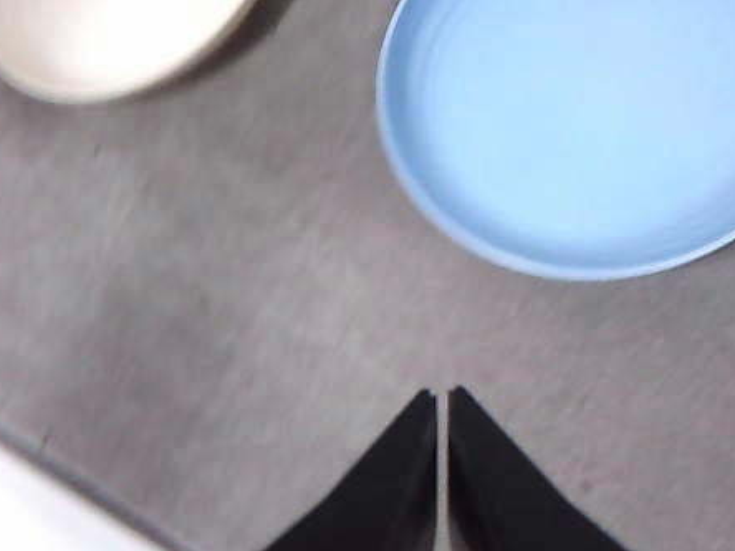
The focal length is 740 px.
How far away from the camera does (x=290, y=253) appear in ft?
1.23

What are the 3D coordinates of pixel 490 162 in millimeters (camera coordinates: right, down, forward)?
(57, -53, 343)

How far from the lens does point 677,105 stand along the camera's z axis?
318mm

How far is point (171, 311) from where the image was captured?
391mm

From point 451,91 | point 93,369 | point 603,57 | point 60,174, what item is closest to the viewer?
point 603,57

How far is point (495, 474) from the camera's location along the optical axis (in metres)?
0.09

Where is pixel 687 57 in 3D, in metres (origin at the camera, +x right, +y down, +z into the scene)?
(0.144, -0.099, 0.321)

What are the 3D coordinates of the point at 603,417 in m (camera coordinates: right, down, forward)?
(0.098, 0.059, 0.306)

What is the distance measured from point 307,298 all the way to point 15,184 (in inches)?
7.86

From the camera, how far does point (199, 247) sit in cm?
39.4

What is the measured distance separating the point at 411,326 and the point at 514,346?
0.05m

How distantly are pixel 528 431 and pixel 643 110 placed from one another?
15.1 centimetres

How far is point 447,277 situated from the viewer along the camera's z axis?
0.34m

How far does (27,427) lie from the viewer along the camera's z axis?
1.327 ft

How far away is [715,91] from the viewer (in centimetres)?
31.3

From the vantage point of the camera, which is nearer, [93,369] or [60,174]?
[93,369]

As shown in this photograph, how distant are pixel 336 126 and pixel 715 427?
0.743ft

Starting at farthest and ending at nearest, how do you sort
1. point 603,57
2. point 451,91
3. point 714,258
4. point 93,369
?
point 93,369 → point 451,91 → point 603,57 → point 714,258

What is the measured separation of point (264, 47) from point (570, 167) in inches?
7.33

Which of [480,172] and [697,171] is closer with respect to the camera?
[697,171]

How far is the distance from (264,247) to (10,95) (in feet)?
0.68

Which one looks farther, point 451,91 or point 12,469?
point 12,469

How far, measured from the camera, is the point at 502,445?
0.10 m
